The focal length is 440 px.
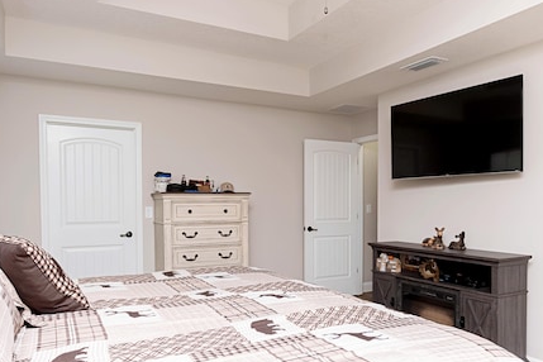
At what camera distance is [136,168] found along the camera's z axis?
4373 mm

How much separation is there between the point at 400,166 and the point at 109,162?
279 cm

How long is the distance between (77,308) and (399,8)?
2832 mm

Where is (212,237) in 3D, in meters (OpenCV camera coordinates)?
(-0.57, 0.54, 4.18)

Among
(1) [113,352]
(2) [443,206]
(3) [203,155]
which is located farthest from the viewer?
(3) [203,155]

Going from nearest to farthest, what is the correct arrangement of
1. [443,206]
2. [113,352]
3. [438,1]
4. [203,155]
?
[113,352]
[438,1]
[443,206]
[203,155]

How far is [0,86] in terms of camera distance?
3.89 meters

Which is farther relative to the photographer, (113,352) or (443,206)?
(443,206)

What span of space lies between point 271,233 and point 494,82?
275cm

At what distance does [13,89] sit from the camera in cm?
393

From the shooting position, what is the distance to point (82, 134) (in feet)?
13.8

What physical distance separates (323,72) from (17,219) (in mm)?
3154

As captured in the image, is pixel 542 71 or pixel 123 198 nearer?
pixel 542 71

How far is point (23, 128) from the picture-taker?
3957 millimetres

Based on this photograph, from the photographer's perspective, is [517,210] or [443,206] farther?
[443,206]

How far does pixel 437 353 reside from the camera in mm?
1230

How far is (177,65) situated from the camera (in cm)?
400

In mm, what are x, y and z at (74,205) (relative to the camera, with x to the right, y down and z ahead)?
(-1841, 236, 4124)

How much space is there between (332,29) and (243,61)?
3.39 ft

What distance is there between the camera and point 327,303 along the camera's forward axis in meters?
1.83

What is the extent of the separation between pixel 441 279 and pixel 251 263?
2156 mm

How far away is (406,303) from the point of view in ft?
12.1

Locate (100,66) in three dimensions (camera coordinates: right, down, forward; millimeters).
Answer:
(-1397, -930, 3696)
